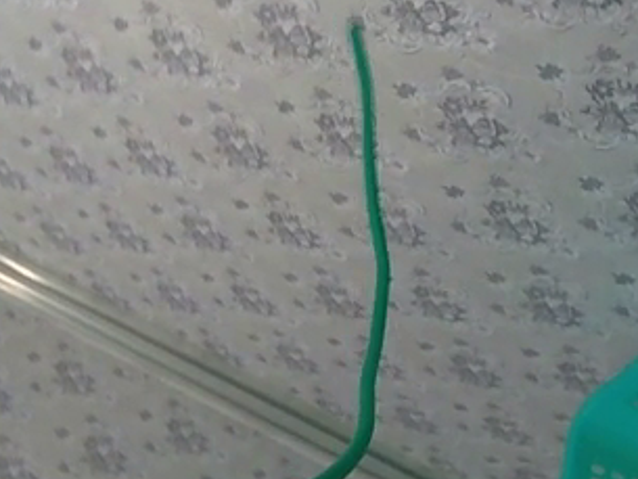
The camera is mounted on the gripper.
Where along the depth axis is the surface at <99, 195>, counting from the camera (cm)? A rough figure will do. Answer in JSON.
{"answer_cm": 71}
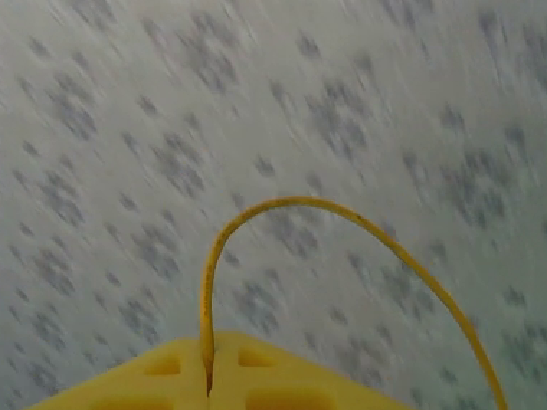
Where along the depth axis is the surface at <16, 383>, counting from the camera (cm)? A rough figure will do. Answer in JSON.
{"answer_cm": 61}
